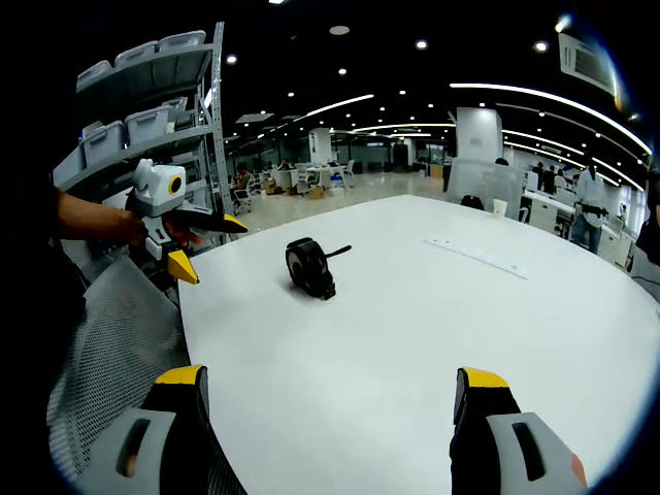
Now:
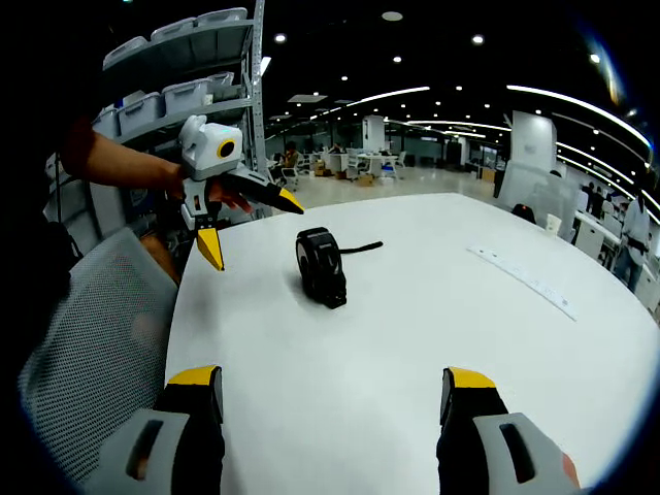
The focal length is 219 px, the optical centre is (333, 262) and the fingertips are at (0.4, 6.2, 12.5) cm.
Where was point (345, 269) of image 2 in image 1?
[330, 268]
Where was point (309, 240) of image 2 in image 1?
[300, 248]
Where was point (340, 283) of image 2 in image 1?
[328, 279]
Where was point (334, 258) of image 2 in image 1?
[322, 260]
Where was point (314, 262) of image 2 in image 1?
[306, 265]
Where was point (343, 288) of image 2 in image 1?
[332, 283]
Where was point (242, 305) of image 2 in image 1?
[247, 309]
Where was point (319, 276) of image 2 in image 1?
[310, 277]
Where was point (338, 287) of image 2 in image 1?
[327, 282]
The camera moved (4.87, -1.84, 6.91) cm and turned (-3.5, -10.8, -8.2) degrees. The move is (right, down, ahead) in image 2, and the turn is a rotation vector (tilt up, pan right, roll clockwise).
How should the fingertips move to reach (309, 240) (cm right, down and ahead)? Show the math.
Same point in image 1: (300, 248)
Lens distortion: small
With the camera's turn undone = (300, 248) rotated by (3.5, 10.8, 8.2) degrees = (345, 233)
Parallax in x = 345 − 309 = 36 px
Pixels from centre = 345 − 333 = 12 px
Depth = (focal length × move right − pixels from centre × move ahead) ÷ parallax = (219 × 4.87 − 12 × 6.91) ÷ 36 = (1066.53 − 82.92) ÷ 36 = 983.61 ÷ 36 = 27.3 cm
Right of the camera = (x − centre x) × depth ÷ focal length = (309 − 333) × 27.3 ÷ 219 = -3.0 cm
Down from the camera = (y − centre y) × depth ÷ focal length = (240 − 262) × 27.3 ÷ 219 = -2.7 cm
Offset = (right, down, depth) − fingertips = (-3.0, -2.7, 27.3) − (0.4, 6.2, 12.5) = (-3.4, -8.9, 14.8) cm
Between the fingers? no
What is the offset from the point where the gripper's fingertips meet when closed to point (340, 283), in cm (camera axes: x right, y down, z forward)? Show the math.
Same point in image 1: (328, 279)
Lens distortion: small
With the camera's turn undone = (328, 279) rotated by (3.5, 10.8, 8.2) degrees = (368, 268)
Parallax in x = 368 − 340 = 28 px
Pixels from centre = 368 − 333 = 35 px
Depth = (focal length × move right − pixels from centre × move ahead) ÷ parallax = (219 × 4.87 − 35 × 6.91) ÷ 28 = (1066.53 − 241.85) ÷ 28 = 824.68 ÷ 28 = 29.5 cm
Right of the camera = (x − centre x) × depth ÷ focal length = (340 − 333) × 29.5 ÷ 219 = 0.9 cm
Down from the camera = (y − centre y) × depth ÷ focal length = (283 − 262) × 29.5 ÷ 219 = 2.8 cm
Offset = (right, down, depth) − fingertips = (0.9, 2.8, 29.5) − (0.4, 6.2, 12.5) = (0.5, -3.4, 17.0) cm
Between the fingers? no
